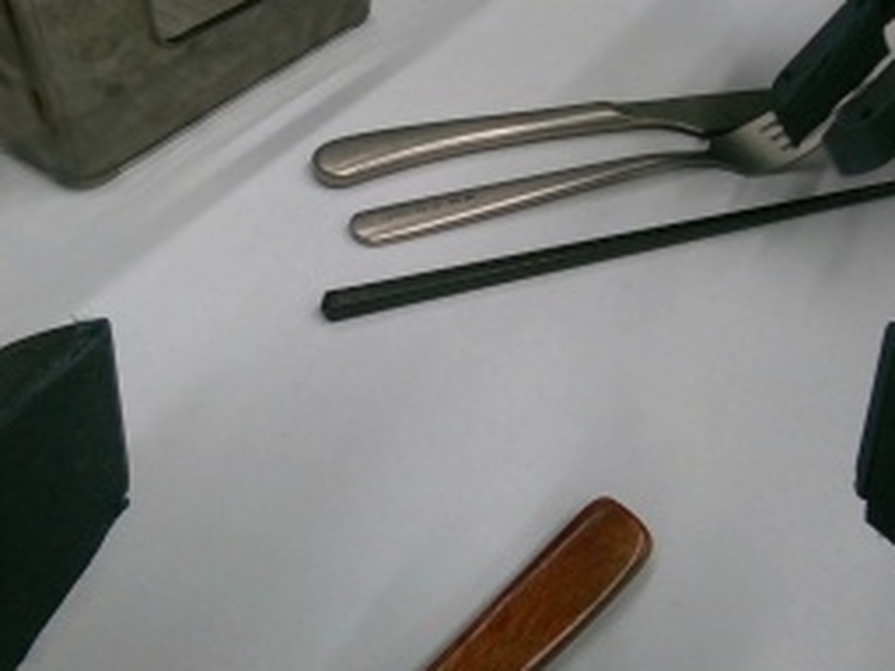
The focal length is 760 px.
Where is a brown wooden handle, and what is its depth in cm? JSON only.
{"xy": [533, 609], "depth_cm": 14.3}
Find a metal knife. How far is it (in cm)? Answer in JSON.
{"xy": [505, 138], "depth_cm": 25.3}
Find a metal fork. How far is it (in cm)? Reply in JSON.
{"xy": [522, 197], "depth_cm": 23.3}
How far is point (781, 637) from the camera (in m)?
0.149
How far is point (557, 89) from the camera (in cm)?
28.5
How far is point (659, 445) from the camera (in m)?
0.179
